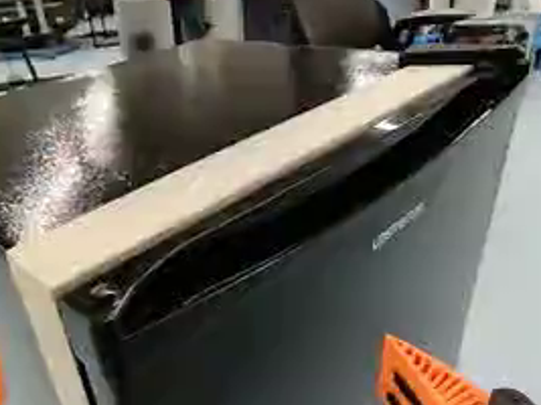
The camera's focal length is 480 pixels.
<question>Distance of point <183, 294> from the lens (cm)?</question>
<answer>~22.0 cm</answer>
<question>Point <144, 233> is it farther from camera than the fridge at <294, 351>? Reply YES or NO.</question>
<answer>NO</answer>
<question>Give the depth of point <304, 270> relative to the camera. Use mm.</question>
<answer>~284 mm</answer>
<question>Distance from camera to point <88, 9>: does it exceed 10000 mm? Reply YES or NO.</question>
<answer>NO</answer>
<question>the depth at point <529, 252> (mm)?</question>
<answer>~1645 mm</answer>
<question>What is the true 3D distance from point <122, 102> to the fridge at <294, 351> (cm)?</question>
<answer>~27.8 cm</answer>
